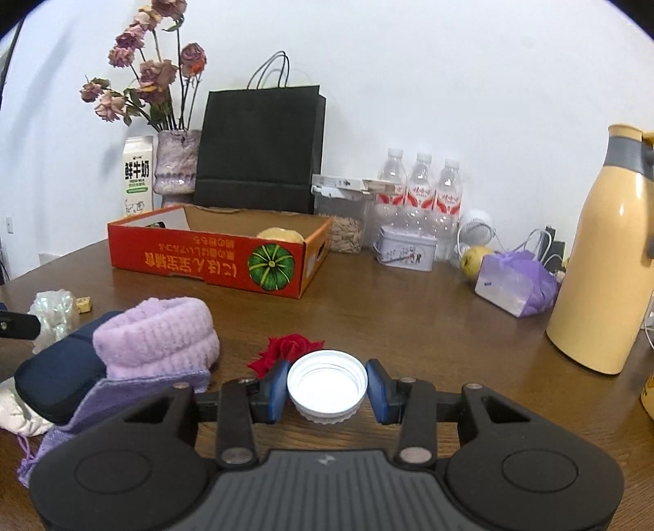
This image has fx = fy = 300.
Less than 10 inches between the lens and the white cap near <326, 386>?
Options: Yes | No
Yes
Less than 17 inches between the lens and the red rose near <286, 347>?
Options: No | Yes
Yes
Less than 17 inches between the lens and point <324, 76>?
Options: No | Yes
No
